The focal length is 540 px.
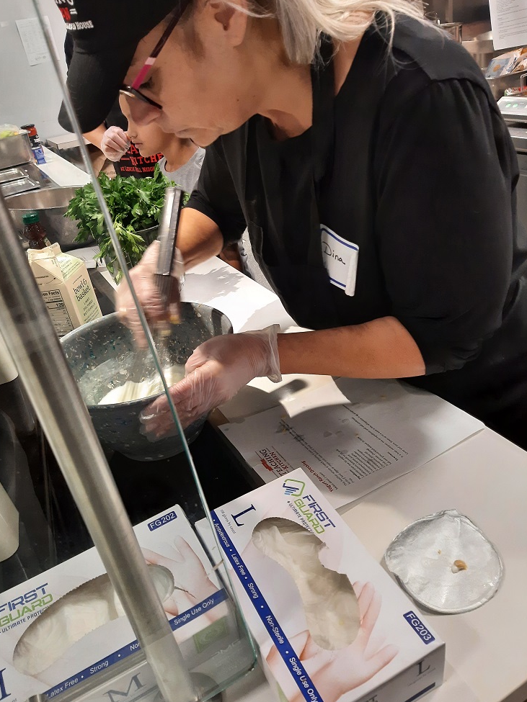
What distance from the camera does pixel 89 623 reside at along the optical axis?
52 centimetres

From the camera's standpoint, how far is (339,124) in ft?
2.92

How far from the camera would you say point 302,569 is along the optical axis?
64 cm

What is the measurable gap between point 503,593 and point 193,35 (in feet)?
2.69

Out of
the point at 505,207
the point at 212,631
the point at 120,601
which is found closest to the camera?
the point at 120,601

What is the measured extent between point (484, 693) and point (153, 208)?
1155 millimetres

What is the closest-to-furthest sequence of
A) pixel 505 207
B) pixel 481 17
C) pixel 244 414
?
1. pixel 505 207
2. pixel 244 414
3. pixel 481 17

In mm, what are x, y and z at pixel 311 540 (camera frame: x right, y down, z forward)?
(59, 234, 670)

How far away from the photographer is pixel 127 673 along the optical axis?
51cm

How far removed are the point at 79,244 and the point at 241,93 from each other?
0.44 meters

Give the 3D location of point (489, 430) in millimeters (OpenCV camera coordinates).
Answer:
(370, 130, 892)

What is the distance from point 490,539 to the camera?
0.71m

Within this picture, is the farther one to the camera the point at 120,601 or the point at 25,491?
the point at 25,491

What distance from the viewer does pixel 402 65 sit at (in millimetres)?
803

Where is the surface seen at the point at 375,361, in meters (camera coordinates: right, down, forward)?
(0.19, 0.02, 0.93)

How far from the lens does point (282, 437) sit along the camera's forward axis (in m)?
0.94

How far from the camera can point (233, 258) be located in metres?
2.36

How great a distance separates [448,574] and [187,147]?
1037mm

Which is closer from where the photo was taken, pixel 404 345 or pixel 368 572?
pixel 368 572

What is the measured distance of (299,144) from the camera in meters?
0.96

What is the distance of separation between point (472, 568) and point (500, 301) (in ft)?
1.37

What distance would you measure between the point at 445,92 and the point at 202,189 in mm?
770

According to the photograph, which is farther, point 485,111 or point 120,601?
point 485,111
